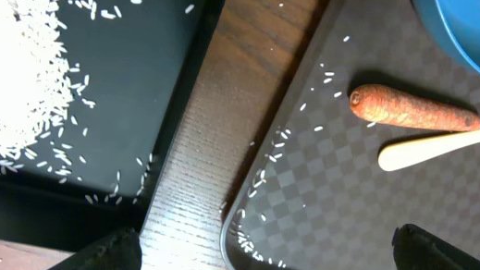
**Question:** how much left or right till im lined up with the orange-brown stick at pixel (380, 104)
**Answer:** About 7.9 cm to the right.

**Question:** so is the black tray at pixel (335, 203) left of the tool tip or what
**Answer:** No

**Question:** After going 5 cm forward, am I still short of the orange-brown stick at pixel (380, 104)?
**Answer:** Yes

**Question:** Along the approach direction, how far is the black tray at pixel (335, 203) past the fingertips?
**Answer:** Something like 12.9 cm.

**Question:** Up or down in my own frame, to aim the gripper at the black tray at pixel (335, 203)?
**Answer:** It's down in the gripper's frame.

